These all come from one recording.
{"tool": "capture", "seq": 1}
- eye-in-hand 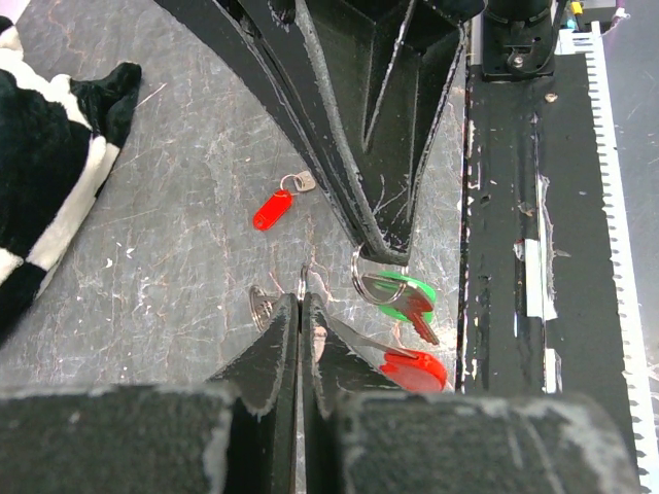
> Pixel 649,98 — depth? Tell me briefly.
43.2 cm, roughly.
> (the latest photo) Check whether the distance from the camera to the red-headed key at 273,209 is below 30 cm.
nope
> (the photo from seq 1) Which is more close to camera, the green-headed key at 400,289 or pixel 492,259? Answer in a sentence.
That would be the green-headed key at 400,289.
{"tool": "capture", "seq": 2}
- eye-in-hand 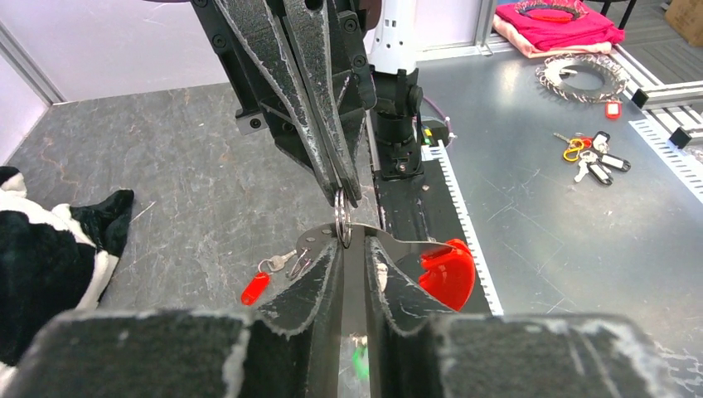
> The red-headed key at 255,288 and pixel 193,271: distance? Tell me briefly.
~10.2 cm
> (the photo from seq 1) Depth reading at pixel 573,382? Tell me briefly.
Depth: 33.4 cm.
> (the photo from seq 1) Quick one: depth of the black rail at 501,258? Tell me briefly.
Roughly 38.7 cm.
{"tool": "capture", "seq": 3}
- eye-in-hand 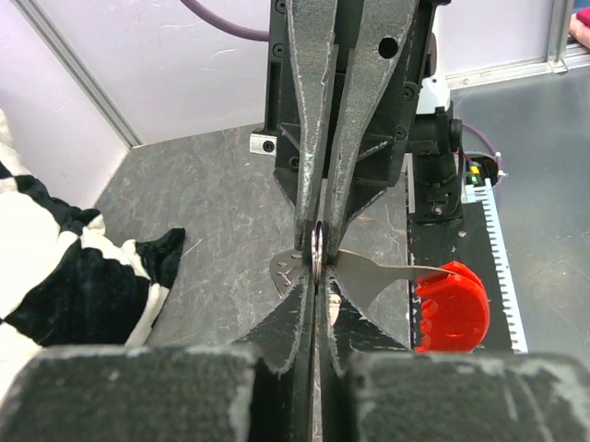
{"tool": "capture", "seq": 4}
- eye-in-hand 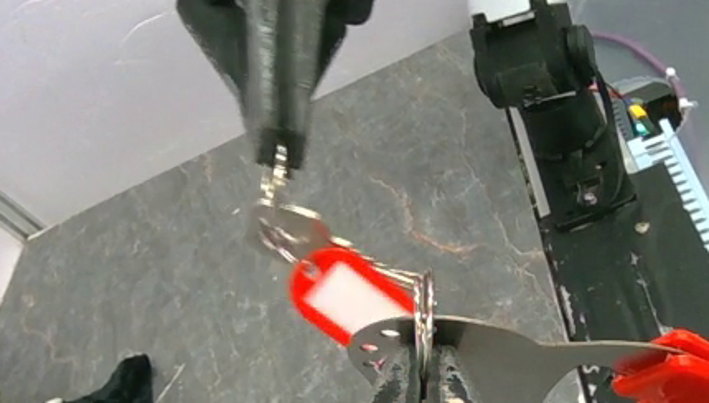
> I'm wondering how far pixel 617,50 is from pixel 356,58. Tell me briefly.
About 34.3 cm, straight-line.
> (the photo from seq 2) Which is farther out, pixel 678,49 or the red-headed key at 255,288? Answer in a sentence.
Pixel 678,49 is farther.
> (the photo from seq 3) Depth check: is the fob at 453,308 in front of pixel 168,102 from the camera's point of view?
yep
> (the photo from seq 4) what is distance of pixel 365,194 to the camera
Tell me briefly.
Close to 74.2 cm.
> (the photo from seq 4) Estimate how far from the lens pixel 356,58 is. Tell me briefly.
92.1 cm or so.
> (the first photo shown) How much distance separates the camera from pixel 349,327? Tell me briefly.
Around 38.3 cm.
